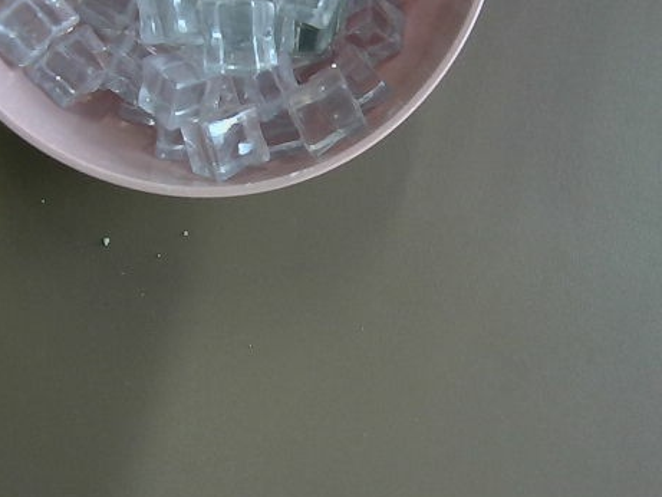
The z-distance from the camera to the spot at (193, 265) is 31.4 centimetres.
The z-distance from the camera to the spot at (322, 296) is 31.8 centimetres.
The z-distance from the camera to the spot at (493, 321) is 32.3 centimetres.
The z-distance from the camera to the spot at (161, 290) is 31.4 centimetres.
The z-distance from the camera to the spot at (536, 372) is 32.6 centimetres.
